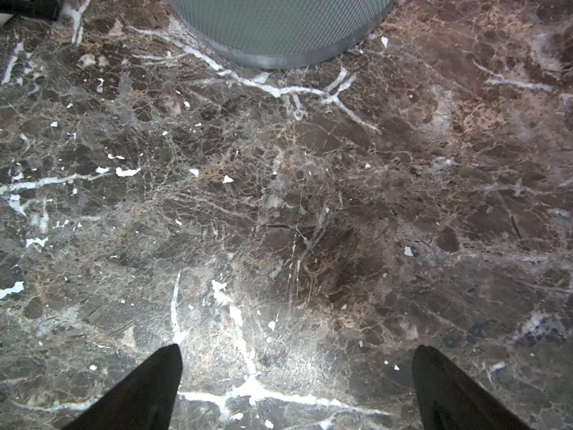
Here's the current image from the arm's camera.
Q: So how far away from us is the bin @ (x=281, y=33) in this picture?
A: Around 17.9 cm.
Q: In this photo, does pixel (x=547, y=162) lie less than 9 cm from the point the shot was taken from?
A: no
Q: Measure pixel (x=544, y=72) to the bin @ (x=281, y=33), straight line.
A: 20.2 cm
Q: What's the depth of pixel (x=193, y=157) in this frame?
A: 20.2 cm.
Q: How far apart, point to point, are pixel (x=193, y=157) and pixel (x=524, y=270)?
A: About 26.3 cm, straight-line.
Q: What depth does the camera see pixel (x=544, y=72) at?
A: Maybe 18.0 cm.
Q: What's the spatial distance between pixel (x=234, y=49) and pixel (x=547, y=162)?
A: The distance is about 24.8 cm.
